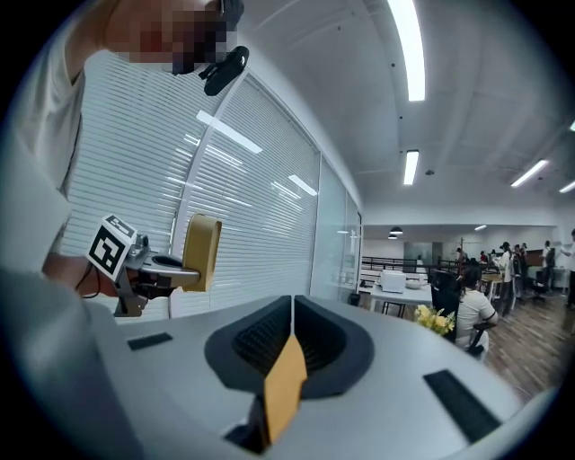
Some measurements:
From the viewpoint of this photo, the spot at [231, 268] is six hundred thirty-three millimetres away.
The camera is separated from the spot at [345, 207] by two thousand two hundred forty-three millimetres.
Of the pair the spot at [352, 211] and the spot at [264, 250], the one farther out is the spot at [352, 211].
The distance from the camera to the spot at [259, 191] comes out to seven hundred seventy-four millimetres.
From the look of it, the spot at [237, 121] is six hundred twenty-nine millimetres from the camera.
